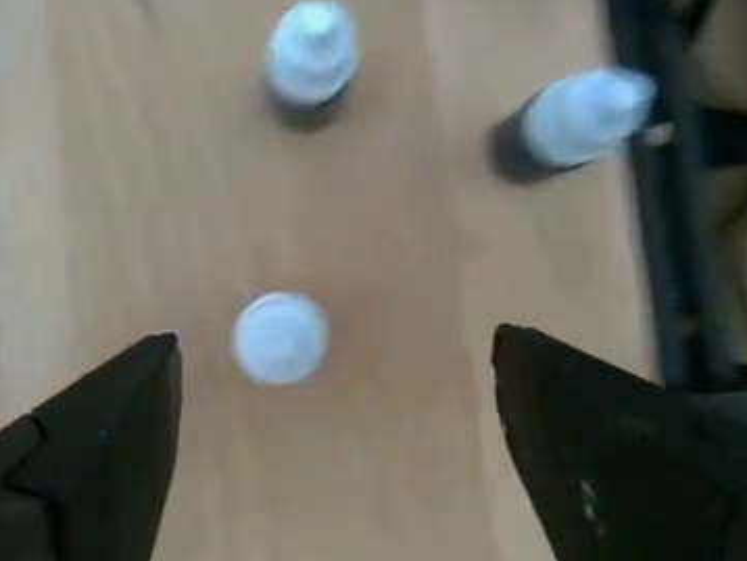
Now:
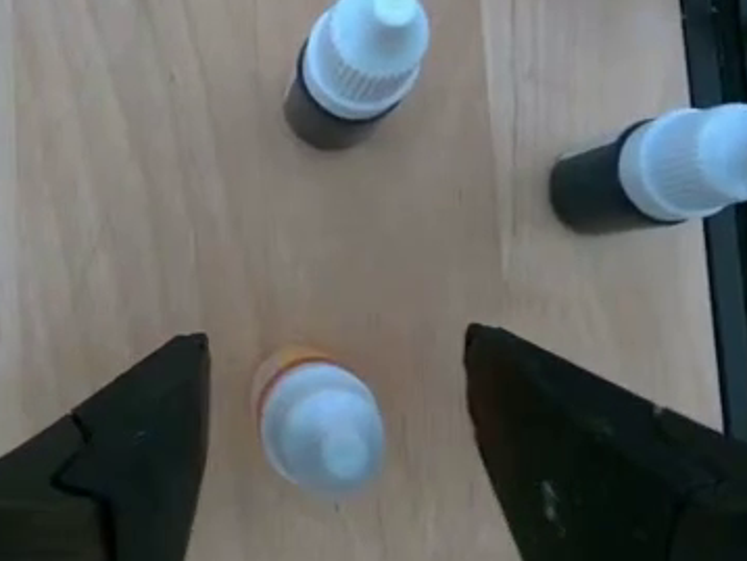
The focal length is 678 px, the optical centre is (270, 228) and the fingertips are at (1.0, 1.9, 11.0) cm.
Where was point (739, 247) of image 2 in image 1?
[660, 193]
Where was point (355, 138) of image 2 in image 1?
[324, 119]
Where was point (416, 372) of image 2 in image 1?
[386, 307]
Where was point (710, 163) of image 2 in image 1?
[577, 118]
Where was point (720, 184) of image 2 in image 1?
[587, 133]
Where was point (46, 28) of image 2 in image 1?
[78, 48]
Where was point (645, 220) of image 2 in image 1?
[550, 168]
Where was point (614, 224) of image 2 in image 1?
[538, 174]
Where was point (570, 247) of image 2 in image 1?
[507, 196]
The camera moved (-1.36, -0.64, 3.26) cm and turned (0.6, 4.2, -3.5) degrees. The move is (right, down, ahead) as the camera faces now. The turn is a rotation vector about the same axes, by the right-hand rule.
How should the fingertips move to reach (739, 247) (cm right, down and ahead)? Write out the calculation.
In image 1: (660, 193)
Lens distortion: small
Corrected for the turn = (660, 193) rotated by (-0.6, -4.2, 3.5) degrees = (597, 223)
Disparity in x = 597 - 739 = -142 px
Pixels from centre = 597 - 270 = 327 px
Depth = (focal length * move right - pixels from centre * move ahead) / disparity = (678 * (-1.36) - 327 * 3.26) / (-142) = (-922.08 - 1066.02) / (-142) = -1988.1 / (-142) = 14.0 cm
Right of the camera = (x - centre x) * depth / focal length = (739 - 270) * 14.0 / 678 = 9.7 cm
Down from the camera = (y - centre y) * depth / focal length = (247 - 228) * 14.0 / 678 = 0.4 cm
Offset = (right, down, depth) - fingertips = (9.7, 0.4, 14.0) - (1.0, 1.9, 11.0) = (8.7, -1.5, 3.0) cm
Would the fingertips close on that exact spot? no
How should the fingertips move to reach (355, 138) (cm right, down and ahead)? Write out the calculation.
In image 1: (324, 119)
Lens distortion: small
Corrected for the turn = (324, 119) rotated by (-0.6, -4.2, 3.5) degrees = (280, 129)
Disparity in x = 280 - 355 = -75 px
Pixels from centre = 280 - 270 = 10 px
Depth = (focal length * move right - pixels from centre * move ahead) / disparity = (678 * (-1.36) - 10 * 3.26) / (-75) = (-922.08 - 32.6) / (-75) = -954.68 / (-75) = 12.7 cm
Right of the camera = (x - centre x) * depth / focal length = (355 - 270) * 12.7 / 678 = 1.6 cm
Down from the camera = (y - centre y) * depth / focal length = (138 - 228) * 12.7 / 678 = -1.7 cm
Offset = (right, down, depth) - fingertips = (1.6, -1.7, 12.7) - (1.0, 1.9, 11.0) = (0.6, -3.6, 1.7) cm
Would the fingertips close on that exact spot? no
